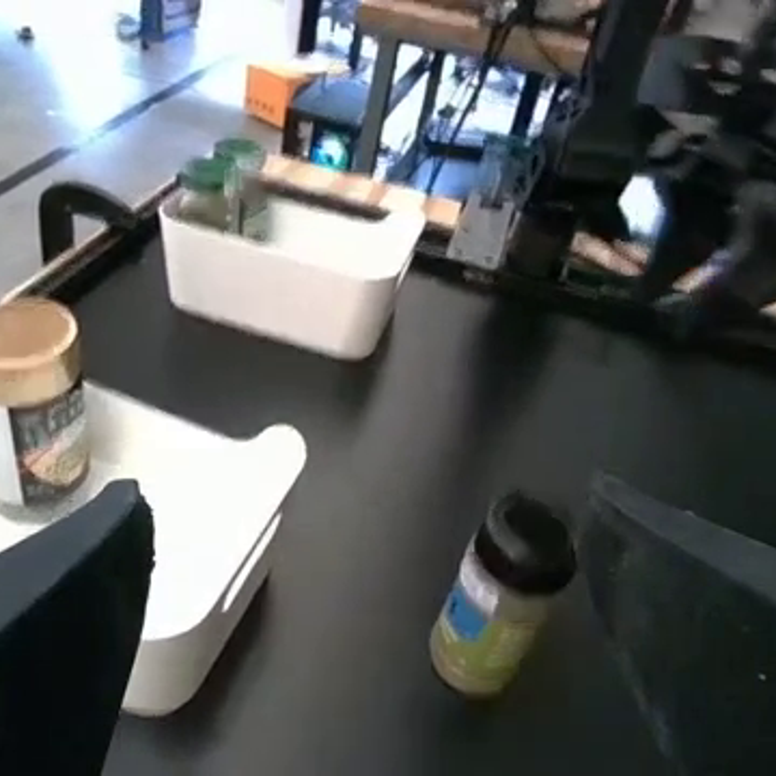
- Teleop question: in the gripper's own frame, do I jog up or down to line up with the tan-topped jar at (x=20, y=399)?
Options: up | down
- down
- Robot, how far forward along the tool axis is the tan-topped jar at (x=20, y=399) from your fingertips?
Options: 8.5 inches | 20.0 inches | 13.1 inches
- 8.5 inches
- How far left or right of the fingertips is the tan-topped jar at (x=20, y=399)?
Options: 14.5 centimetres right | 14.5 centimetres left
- 14.5 centimetres left
